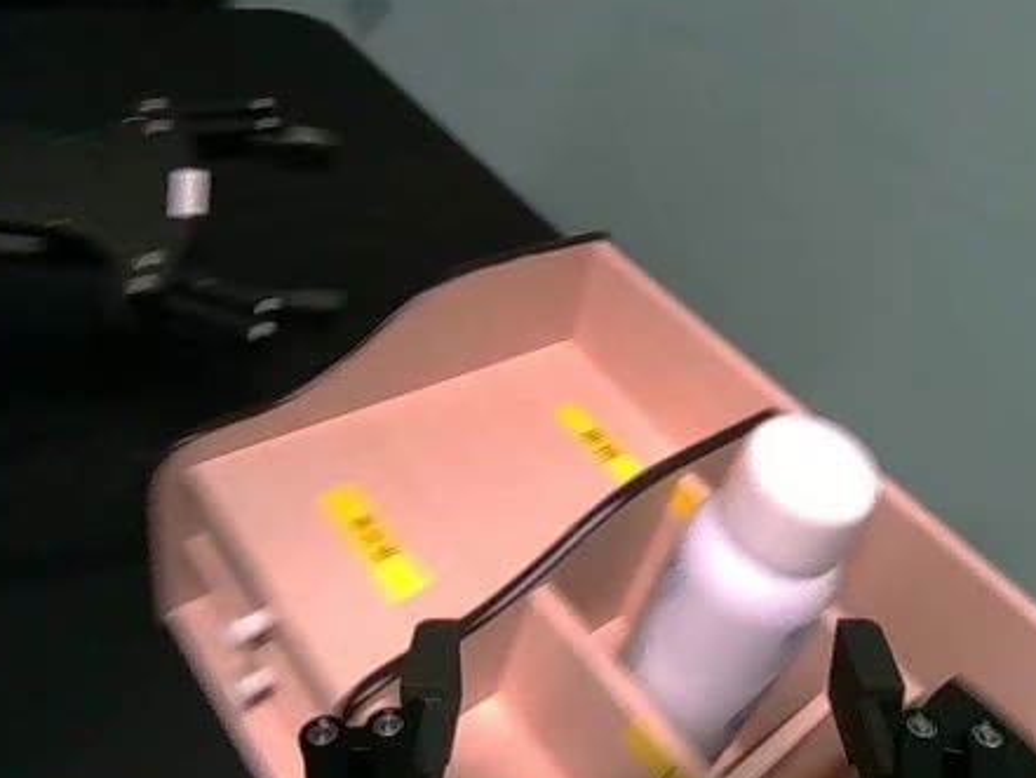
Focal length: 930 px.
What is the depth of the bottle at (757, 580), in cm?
24.0
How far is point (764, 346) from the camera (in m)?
0.553
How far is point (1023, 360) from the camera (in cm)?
43.4
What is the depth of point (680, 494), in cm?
31.2
